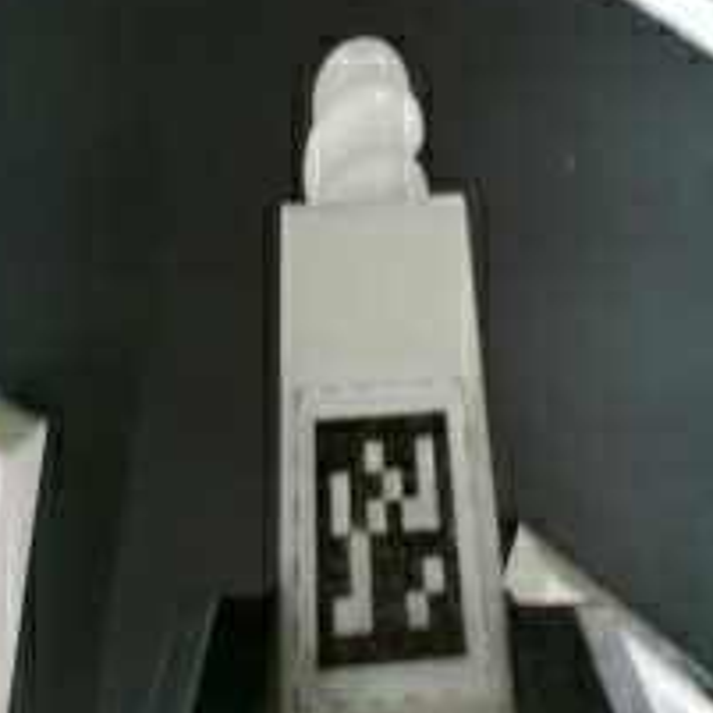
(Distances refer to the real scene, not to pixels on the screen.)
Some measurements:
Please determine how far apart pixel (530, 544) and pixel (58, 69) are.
The distance is about 8.4 inches.
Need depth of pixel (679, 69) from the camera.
Depth: 8.7 inches.
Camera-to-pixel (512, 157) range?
Its depth is about 8.7 inches.
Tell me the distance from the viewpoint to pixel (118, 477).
I'd say 8.8 inches.
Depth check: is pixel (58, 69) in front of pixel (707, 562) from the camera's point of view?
Yes
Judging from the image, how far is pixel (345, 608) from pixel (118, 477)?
It's about 6.7 inches.
